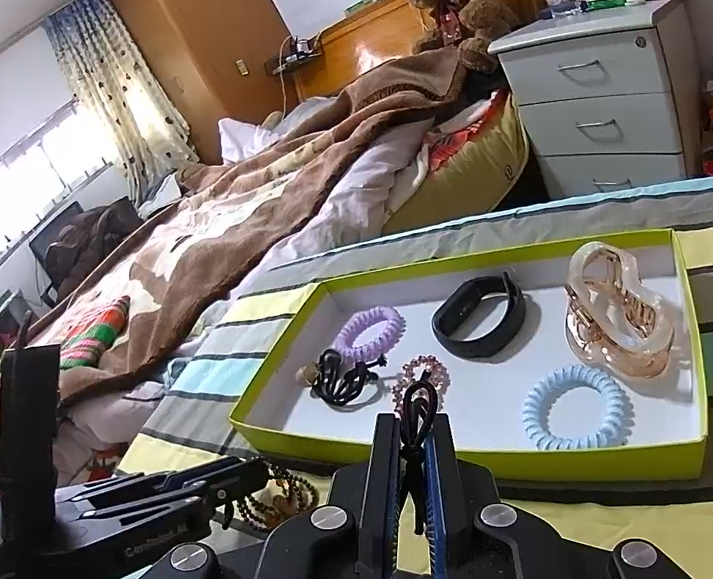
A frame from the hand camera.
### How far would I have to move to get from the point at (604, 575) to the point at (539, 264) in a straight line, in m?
They're about 0.247 m apart.

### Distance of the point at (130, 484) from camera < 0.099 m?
No.

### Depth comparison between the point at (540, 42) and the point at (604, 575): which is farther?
Farther: the point at (540, 42)

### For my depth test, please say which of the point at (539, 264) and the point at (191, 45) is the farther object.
That would be the point at (191, 45).

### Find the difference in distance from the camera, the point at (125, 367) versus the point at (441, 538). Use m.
Depth difference is 0.646 m.

